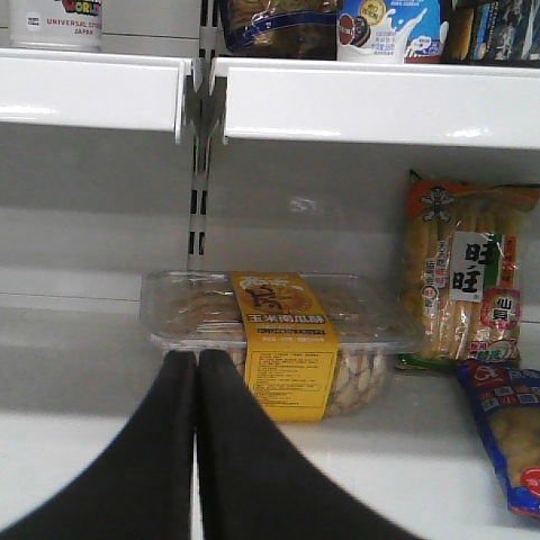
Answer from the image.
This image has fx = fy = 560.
Prompt: What's the actual width across the yellow label in centimeters?
Response: 7.2 centimeters.

Prompt: What is the distance between the camera and the yellow label in centimeters?
Response: 43.6 centimeters.

Prompt: How long is the yellow label in actual size in centimeters?
Response: 14.5 centimeters.

